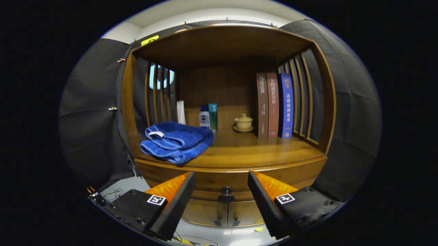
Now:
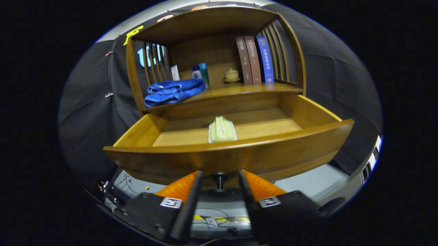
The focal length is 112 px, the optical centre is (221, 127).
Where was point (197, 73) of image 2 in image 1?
[205, 115]
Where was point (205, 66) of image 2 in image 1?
[215, 108]
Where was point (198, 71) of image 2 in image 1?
[207, 113]
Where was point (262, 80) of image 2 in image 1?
[279, 134]
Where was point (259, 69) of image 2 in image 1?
[278, 120]
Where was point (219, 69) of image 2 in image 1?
[231, 113]
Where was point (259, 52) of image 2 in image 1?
[281, 97]
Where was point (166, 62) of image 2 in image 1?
[172, 94]
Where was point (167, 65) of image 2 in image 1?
[173, 97]
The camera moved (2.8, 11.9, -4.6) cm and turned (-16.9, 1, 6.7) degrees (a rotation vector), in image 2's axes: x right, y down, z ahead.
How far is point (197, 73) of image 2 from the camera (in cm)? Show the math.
Match in image 1: (205, 115)
Lens distortion: too large to triangulate
Depth ≈ 49.8 cm
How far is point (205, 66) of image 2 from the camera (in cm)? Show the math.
Match in image 1: (215, 108)
Lens distortion: too large to triangulate
Depth ≈ 45.6 cm
